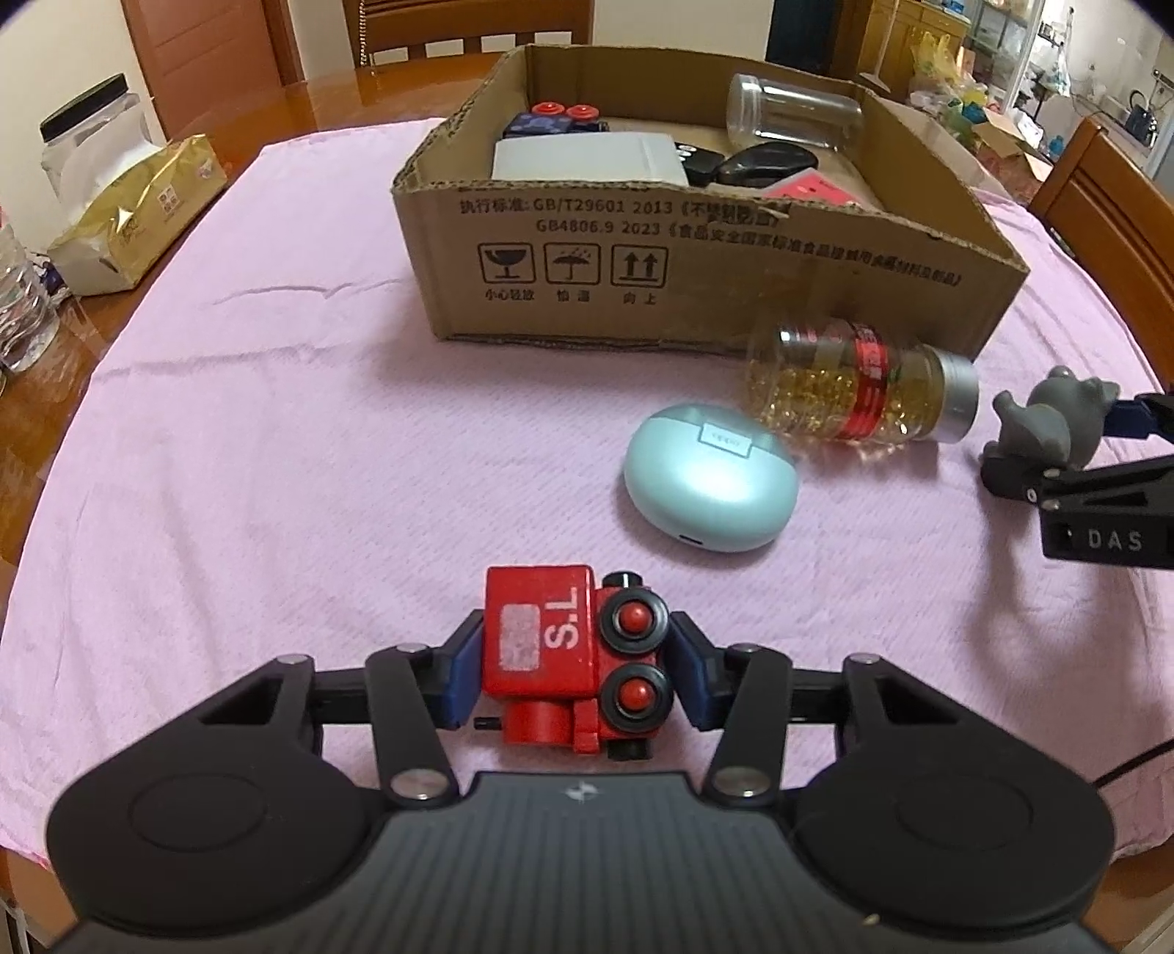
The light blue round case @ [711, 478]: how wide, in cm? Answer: 5.8 cm.
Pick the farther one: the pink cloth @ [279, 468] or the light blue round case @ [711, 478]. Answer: The pink cloth.
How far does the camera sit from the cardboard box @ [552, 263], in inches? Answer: 7.4 in.
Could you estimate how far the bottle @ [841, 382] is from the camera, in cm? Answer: 17.2 cm.
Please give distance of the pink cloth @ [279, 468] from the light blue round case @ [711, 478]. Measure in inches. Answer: 6.4 in.
